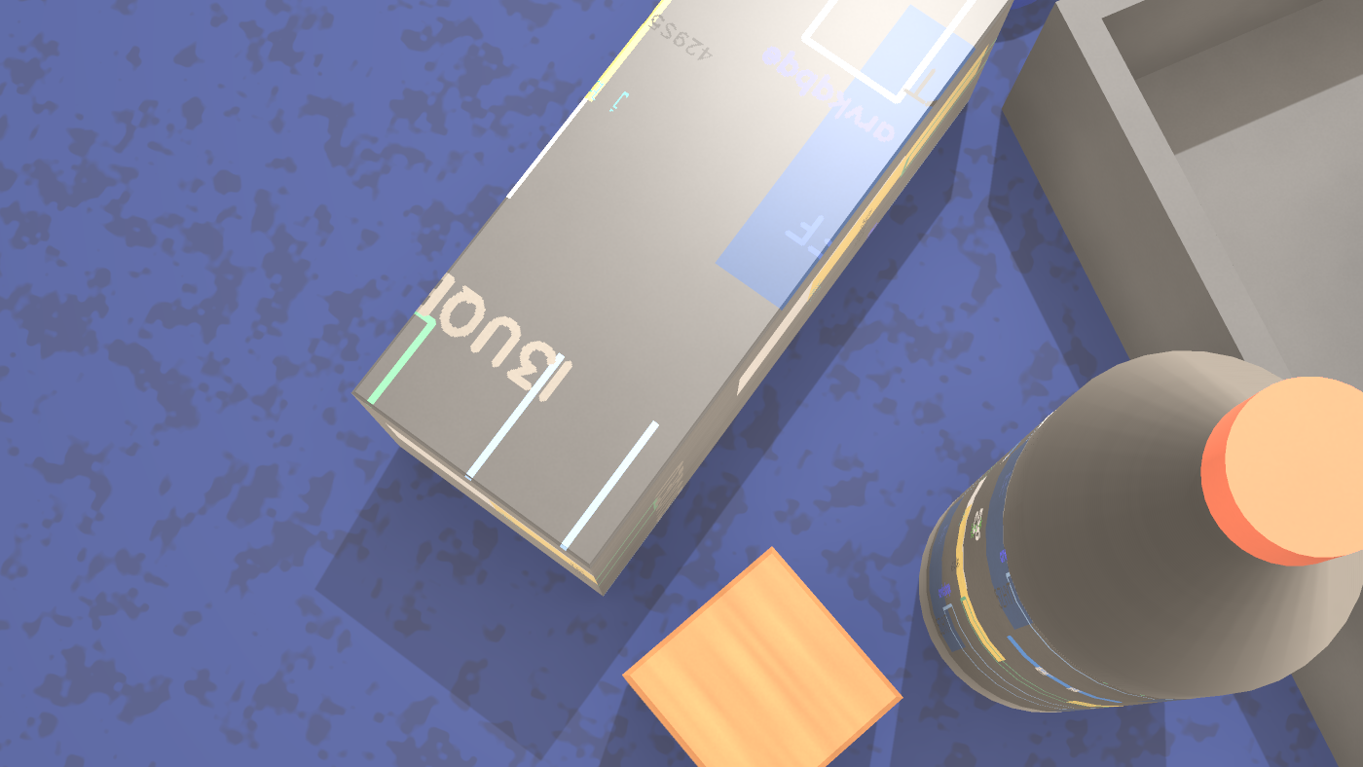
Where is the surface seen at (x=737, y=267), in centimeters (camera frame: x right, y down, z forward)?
(1.4, -2.9, 42.4)

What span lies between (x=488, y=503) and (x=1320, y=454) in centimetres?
23.6

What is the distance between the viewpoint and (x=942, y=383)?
0.495 metres

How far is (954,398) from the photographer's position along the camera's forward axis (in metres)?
0.494

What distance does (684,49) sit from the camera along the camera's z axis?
0.437 meters

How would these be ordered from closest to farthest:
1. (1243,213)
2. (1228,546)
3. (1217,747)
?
(1228,546)
(1217,747)
(1243,213)

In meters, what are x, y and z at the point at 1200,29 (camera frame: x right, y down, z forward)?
(0.152, -0.104, 0.491)

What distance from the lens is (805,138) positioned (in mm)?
432

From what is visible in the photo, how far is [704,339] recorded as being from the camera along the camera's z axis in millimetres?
420

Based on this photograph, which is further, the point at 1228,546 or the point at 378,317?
the point at 378,317

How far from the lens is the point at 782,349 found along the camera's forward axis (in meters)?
0.489

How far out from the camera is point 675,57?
43.6 centimetres

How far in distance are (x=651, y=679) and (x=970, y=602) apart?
8.3 cm

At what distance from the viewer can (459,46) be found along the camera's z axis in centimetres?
51.8

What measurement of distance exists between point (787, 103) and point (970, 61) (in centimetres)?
5.2

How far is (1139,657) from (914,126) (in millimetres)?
163

